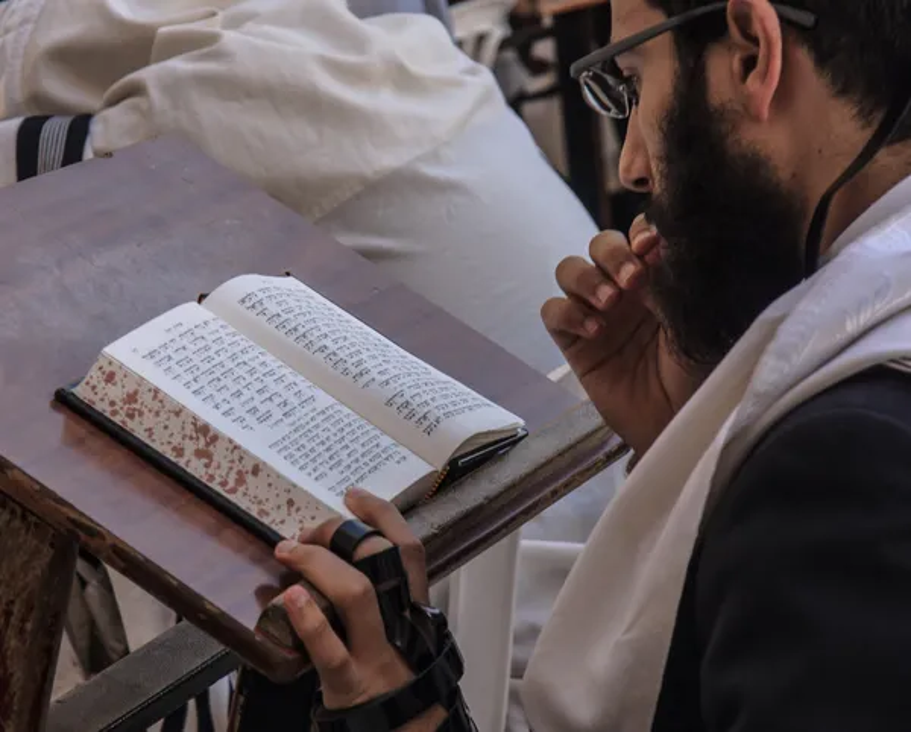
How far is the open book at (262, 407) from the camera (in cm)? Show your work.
Edge pixels: (57, 393), (523, 437)
Real size ≈ 23.7 cm
Size in pixels = √((523 − 57)² + (437 − 393)²) = 468 px
Focal length ≈ 3030 px
Distance from the camera = focal length × real size / size in pixels = 3030 × 23.7 / 468 = 153.4 cm
